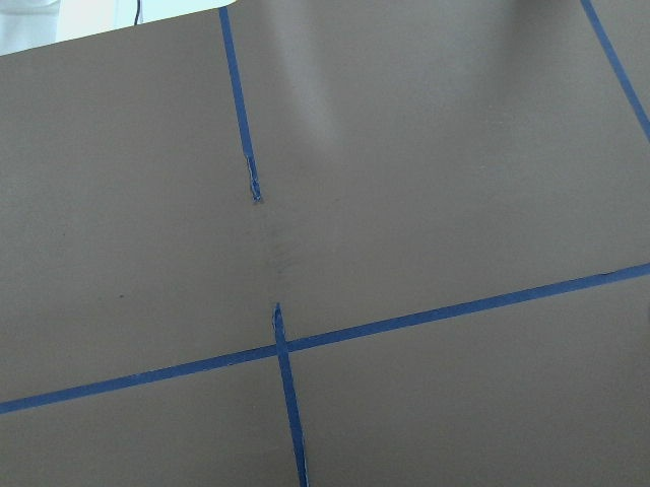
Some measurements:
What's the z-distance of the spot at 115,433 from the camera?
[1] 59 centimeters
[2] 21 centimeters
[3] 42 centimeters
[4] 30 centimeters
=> 3
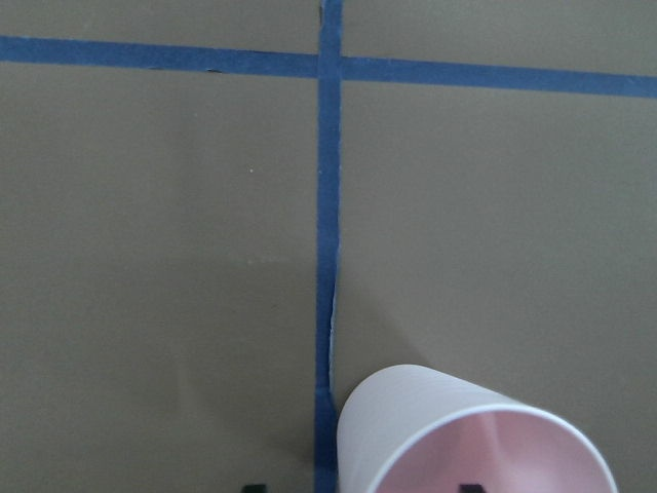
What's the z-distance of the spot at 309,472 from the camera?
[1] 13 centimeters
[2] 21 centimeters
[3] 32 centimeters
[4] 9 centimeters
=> 2
